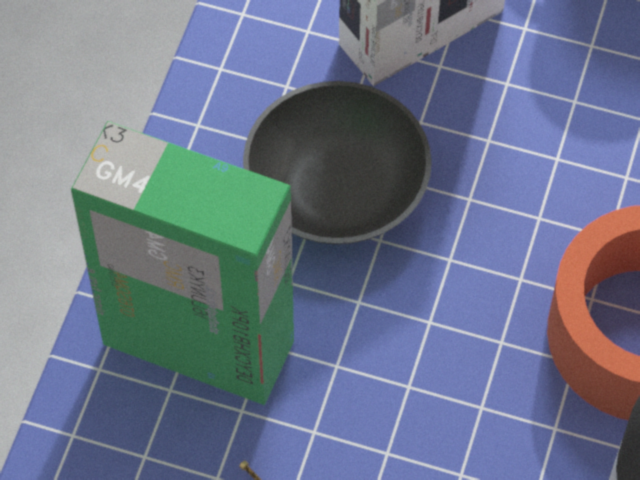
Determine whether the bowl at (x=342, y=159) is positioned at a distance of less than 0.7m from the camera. Nope
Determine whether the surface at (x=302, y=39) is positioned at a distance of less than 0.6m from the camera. Nope
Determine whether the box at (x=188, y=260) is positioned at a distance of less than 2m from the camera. Yep
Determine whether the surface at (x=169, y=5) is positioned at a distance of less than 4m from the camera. Yep
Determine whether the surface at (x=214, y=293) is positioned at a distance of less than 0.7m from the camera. Nope
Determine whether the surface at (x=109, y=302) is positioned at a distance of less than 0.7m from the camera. Nope
